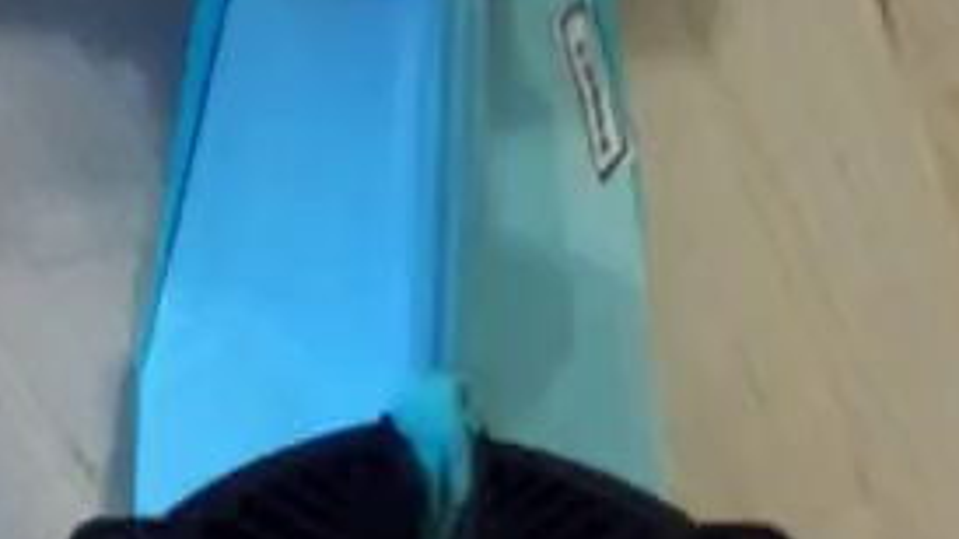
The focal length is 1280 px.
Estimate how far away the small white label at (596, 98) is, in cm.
23.2
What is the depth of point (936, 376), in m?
0.33
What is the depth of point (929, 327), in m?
0.32
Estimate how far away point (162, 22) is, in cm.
26.3
